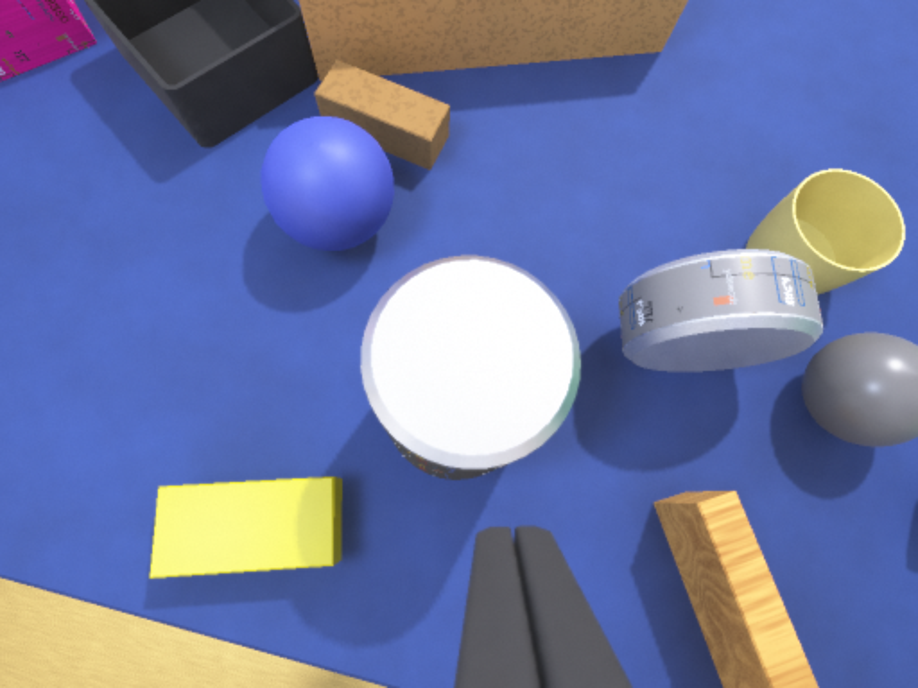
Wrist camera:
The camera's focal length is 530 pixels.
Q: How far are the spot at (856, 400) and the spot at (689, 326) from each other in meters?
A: 0.098
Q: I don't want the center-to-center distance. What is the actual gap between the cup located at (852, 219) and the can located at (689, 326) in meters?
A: 0.023
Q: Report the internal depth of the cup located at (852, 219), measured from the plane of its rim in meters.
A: 0.042
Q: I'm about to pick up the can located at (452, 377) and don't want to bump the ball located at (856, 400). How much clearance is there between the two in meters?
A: 0.140
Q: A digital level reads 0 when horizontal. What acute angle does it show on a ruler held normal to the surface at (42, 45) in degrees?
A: 0
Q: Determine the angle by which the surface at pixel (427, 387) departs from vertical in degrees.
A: 90
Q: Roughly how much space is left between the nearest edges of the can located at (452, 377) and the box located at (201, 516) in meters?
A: 0.031
